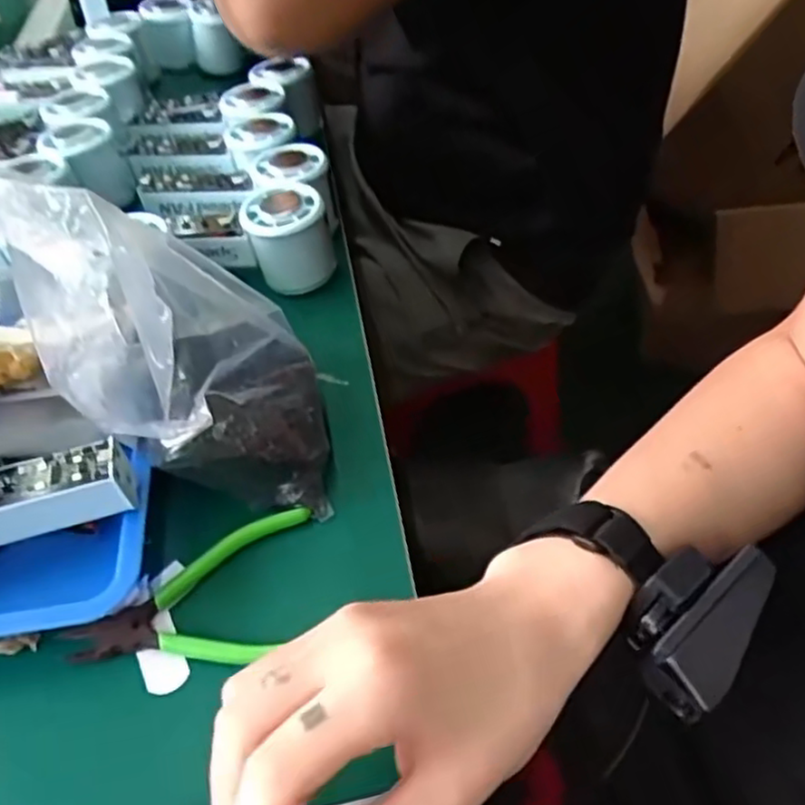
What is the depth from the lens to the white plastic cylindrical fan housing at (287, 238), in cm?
48.4
